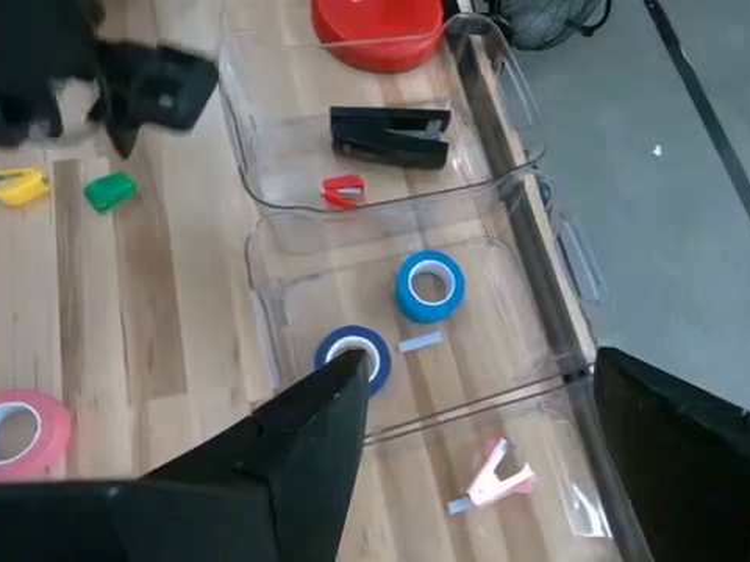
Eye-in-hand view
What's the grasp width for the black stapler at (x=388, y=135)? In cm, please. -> 5.4
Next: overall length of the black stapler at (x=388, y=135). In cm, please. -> 11.1
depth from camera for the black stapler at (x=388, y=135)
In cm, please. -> 49.4
